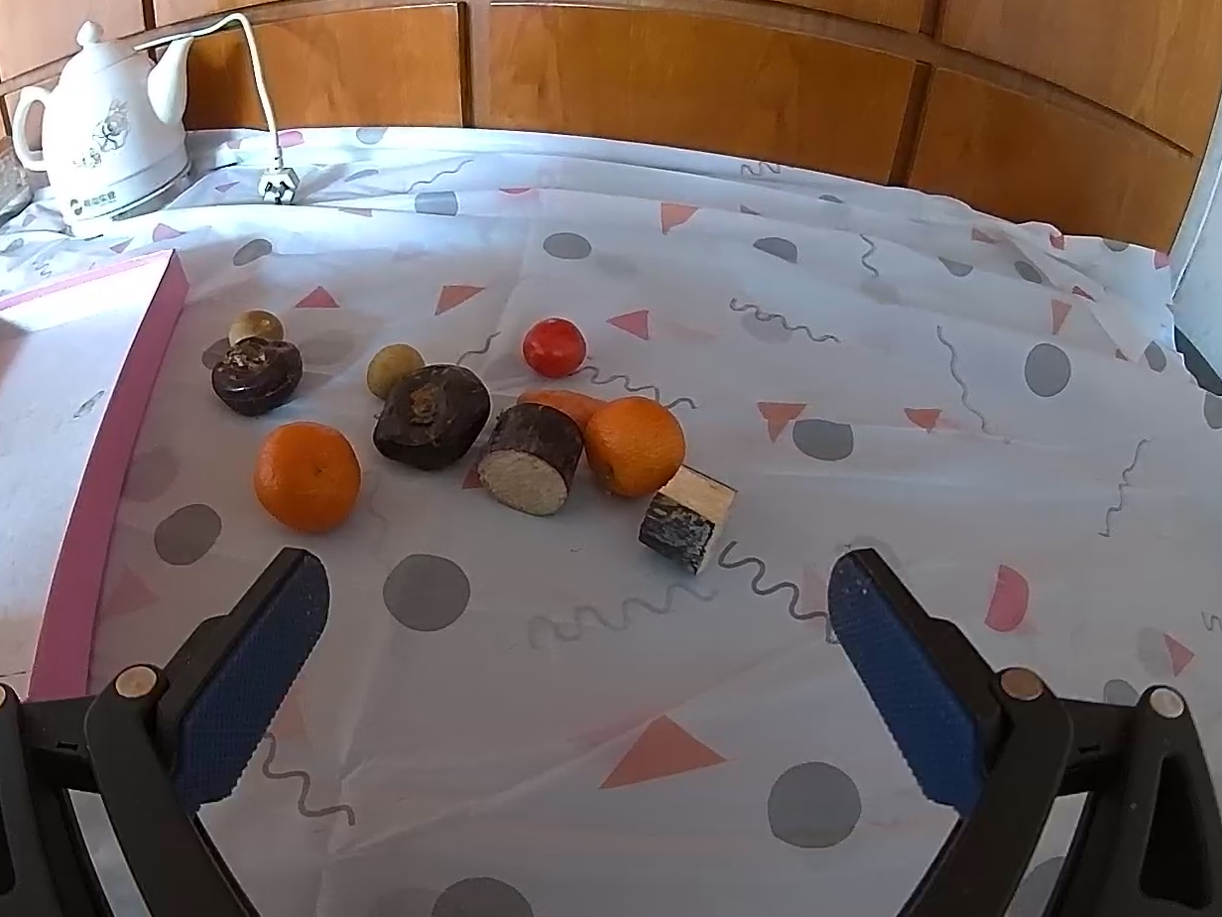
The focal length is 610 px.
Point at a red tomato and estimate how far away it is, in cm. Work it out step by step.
Location: (553, 346)
Edge pixels: (522, 348), (586, 348)
Apparent size = 586 - 522 = 64 px
Physical size ≈ 3.1 cm
Depth = focal length * physical size / apparent size = 610 * 3.1 / 64 = 29.5 cm
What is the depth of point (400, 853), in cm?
12.4
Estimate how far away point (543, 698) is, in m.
0.170
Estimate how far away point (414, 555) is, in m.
0.209
